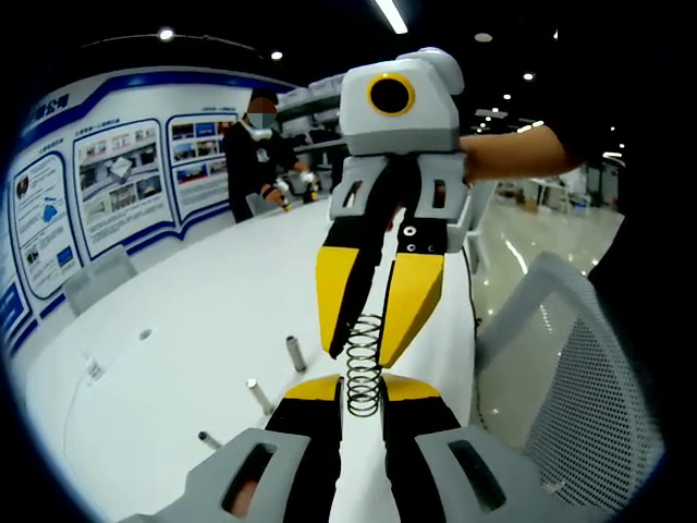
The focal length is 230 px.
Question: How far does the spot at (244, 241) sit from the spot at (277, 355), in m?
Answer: 0.688 metres

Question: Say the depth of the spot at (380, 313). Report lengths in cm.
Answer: 38.5 centimetres

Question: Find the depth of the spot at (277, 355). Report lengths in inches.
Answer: 12.2 inches

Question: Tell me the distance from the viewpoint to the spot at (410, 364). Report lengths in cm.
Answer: 27.9 centimetres

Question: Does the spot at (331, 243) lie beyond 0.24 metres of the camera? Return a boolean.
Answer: False

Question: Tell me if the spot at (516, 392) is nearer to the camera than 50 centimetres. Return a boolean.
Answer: True

